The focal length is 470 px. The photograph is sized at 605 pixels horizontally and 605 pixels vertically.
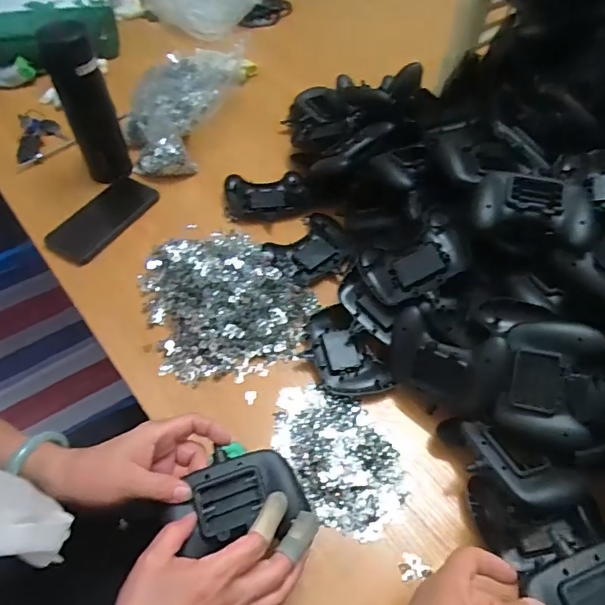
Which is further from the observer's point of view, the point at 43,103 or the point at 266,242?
the point at 43,103

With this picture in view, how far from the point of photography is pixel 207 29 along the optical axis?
3.465ft

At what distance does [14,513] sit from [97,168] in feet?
1.943

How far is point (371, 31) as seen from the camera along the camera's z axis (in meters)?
1.130

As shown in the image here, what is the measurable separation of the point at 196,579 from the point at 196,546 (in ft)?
0.208

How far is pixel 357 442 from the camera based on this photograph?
505 mm

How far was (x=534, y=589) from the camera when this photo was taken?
35.2 cm

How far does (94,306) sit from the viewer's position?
63.2 centimetres

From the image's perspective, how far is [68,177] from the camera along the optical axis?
0.852 meters

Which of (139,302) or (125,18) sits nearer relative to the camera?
(139,302)

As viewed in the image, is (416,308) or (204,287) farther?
(204,287)

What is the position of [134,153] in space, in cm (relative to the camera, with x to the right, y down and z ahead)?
(-29.1, -25.7, 81.6)

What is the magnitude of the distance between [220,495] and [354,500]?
0.143 m

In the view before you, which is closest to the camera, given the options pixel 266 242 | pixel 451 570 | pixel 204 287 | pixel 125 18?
pixel 451 570

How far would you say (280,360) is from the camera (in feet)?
1.903

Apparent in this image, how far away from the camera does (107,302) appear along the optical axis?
64.2 cm

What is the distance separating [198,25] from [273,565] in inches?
43.23

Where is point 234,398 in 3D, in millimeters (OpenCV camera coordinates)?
(-82, 115, 567)

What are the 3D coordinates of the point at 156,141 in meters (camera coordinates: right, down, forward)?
(-0.229, -0.254, 0.742)

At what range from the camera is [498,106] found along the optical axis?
64.9 cm

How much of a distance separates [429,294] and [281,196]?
305 millimetres

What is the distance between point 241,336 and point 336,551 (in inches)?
10.08

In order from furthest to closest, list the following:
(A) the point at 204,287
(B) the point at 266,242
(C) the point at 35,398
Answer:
(C) the point at 35,398, (B) the point at 266,242, (A) the point at 204,287
